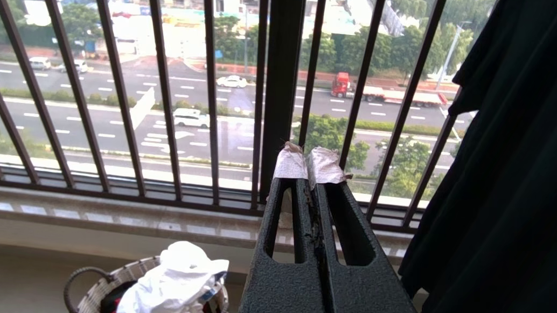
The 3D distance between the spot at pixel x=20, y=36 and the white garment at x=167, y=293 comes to 77 cm.
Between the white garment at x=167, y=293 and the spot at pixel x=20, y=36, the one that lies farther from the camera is the spot at pixel x=20, y=36.
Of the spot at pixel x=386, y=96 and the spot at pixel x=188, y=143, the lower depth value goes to the spot at pixel x=386, y=96.
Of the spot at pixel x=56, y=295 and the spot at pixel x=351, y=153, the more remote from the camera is the spot at pixel x=56, y=295.
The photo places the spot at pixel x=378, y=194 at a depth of 107 cm.
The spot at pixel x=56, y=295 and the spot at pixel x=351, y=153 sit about 117 cm from each other.
